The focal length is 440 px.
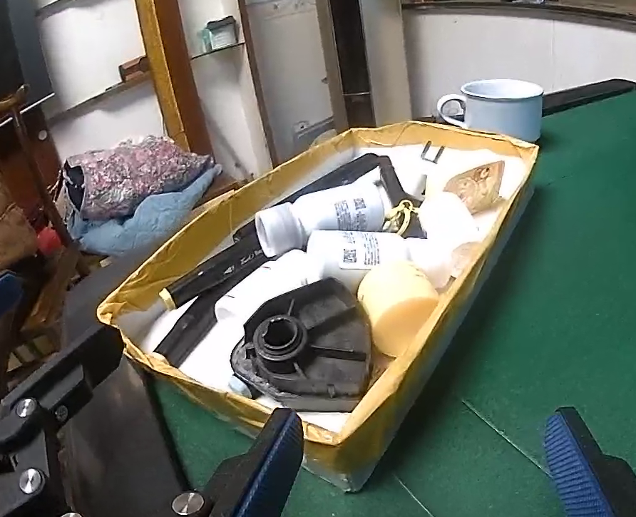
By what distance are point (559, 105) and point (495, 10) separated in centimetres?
121.7

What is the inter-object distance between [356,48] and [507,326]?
164.6 cm

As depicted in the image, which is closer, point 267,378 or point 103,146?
point 267,378

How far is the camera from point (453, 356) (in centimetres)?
21.0

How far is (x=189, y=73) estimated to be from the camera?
1642 millimetres

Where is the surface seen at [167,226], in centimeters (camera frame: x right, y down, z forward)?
(-50.5, -11.3, 141.0)

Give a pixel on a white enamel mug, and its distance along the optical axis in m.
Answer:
(503,108), 0.365 m

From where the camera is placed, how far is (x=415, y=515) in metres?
0.147

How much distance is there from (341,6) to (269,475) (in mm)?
1780

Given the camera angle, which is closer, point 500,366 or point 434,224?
point 500,366

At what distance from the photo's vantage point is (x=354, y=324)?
0.660 feet

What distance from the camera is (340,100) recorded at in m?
1.794

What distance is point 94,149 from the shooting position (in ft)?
5.328

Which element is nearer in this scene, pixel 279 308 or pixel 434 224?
pixel 279 308

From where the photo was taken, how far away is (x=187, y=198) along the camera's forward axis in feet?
4.790

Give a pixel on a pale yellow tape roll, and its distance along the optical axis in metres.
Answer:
(399, 304), 0.196 metres

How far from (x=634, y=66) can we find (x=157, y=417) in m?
1.494

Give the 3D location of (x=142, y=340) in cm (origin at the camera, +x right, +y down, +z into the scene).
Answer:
(-10.9, 4.6, 25.1)

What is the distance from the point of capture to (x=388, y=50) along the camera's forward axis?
166.9 centimetres

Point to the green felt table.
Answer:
(595, 321)
